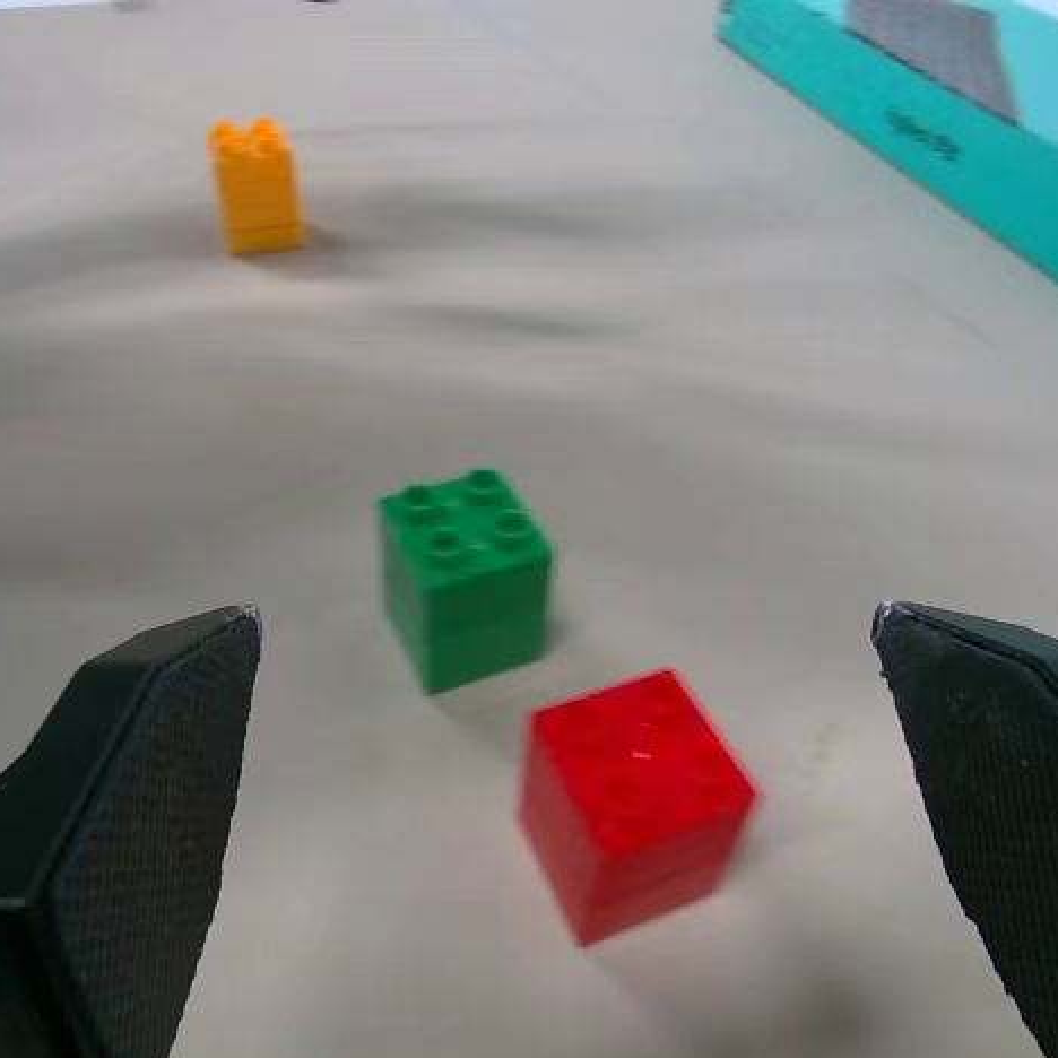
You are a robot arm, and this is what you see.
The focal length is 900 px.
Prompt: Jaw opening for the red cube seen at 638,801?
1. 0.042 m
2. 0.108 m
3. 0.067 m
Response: 1

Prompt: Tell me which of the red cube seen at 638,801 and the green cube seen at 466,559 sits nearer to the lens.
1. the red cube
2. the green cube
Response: 1

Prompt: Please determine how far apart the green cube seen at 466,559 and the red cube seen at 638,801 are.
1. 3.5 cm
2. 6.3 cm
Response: 2

